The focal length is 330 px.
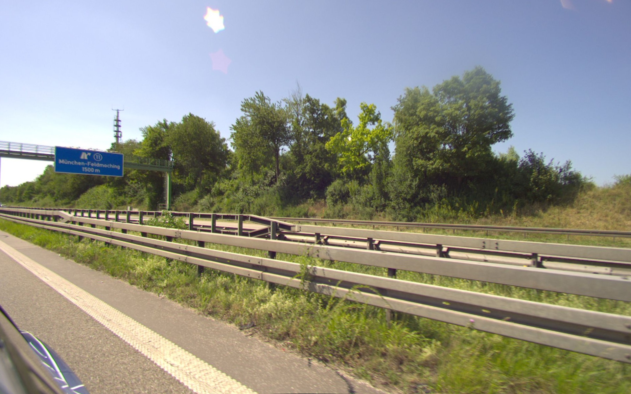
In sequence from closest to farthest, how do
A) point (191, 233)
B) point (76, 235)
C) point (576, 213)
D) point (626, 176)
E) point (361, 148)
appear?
point (191, 233) < point (76, 235) < point (576, 213) < point (626, 176) < point (361, 148)

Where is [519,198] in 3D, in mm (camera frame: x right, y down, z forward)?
(15811, 207, 24885)

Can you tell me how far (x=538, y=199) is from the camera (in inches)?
930

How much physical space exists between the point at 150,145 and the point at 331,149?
4048 cm

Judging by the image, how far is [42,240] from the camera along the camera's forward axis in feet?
36.4

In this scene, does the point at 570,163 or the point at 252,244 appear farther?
the point at 570,163

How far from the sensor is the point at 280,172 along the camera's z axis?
1803 inches

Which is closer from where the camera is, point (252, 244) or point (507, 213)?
point (252, 244)

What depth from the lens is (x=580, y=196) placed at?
2304 centimetres

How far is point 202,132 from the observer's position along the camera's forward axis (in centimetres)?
5513

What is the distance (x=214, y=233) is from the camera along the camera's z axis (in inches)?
381

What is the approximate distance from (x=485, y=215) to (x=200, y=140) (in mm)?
47948

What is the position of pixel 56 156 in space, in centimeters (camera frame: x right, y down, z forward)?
(-3247, -487, 4189)

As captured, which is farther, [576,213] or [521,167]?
[521,167]

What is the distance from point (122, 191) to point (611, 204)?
84.2 m

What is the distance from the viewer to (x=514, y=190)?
24270mm

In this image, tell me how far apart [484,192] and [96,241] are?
25919mm

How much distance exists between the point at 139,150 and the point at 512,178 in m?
68.6

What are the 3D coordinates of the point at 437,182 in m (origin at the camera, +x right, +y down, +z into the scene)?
(11.20, -1.14, 29.04)

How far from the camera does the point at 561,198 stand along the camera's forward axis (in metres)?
23.3

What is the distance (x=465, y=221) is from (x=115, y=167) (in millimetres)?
45849

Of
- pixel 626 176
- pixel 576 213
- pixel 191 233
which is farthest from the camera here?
pixel 626 176

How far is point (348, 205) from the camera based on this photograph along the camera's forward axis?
1287 inches
